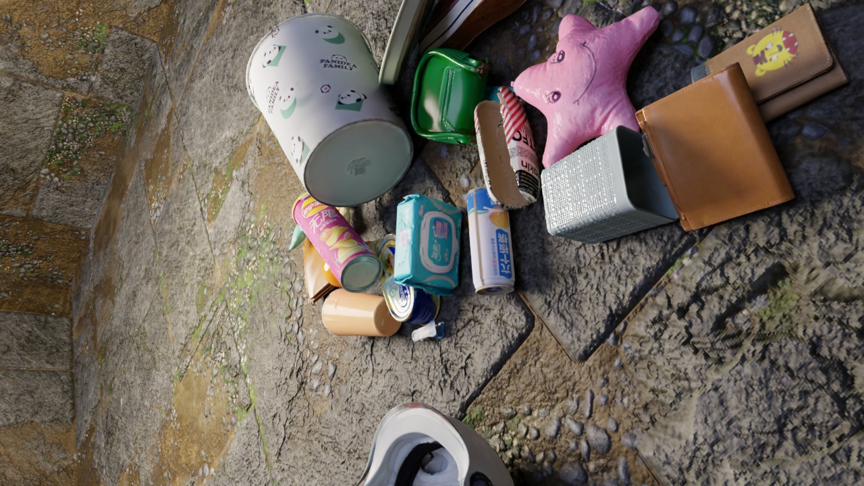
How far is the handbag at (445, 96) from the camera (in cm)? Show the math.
Endpoints: (449, 49), (449, 143)
Actual size ≈ 13.5 cm
Size in pixels = 143 - 49 = 94 px
Focal length ≈ 620 px
Distance from the camera = focal length · actual size / size in pixels = 620 · 13.5 / 94 = 89.0 cm
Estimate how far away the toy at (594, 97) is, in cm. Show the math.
Endpoints: (567, 14), (566, 156)
Actual size ≈ 16.4 cm
Size in pixels = √((567 - 566)² + (156 - 14)²) = 142 px
Distance from the camera = focal length · actual size / size in pixels = 620 · 16.4 / 142 = 71.6 cm
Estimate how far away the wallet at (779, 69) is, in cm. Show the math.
Endpoints: (692, 82), (817, 18)
Actual size ≈ 13.0 cm
Size in pixels = √((817 - 692)² + (82 - 18)²) = 140 px
Distance from the camera = focal length · actual size / size in pixels = 620 · 13.0 / 140 = 57.6 cm
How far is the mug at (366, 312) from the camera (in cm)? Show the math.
Endpoints: (322, 321), (401, 323)
Actual size ≈ 12.6 cm
Size in pixels = √((401 - 322)² + (323 - 321)²) = 79 px
Distance from the camera = focal length · actual size / size in pixels = 620 · 12.6 / 79 = 98.9 cm
